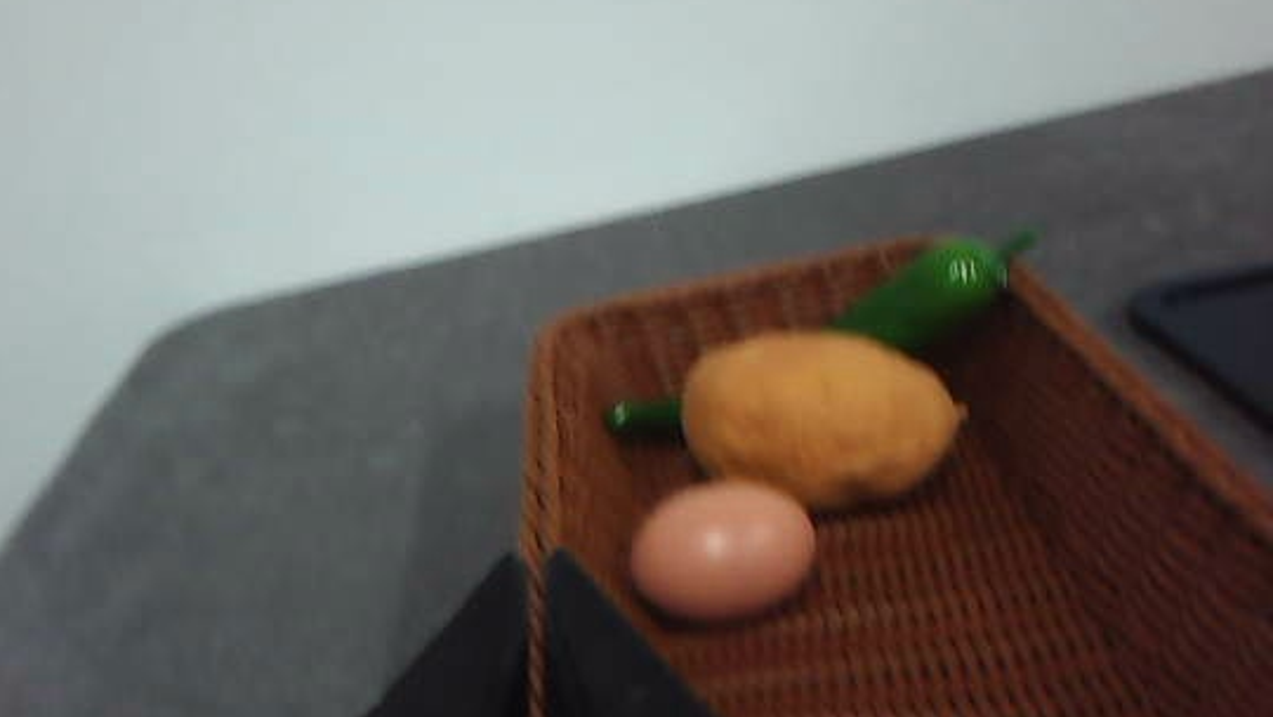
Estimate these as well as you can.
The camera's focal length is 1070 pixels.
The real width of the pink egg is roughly six centimetres.
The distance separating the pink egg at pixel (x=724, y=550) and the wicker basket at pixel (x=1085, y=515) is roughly eleven centimetres.
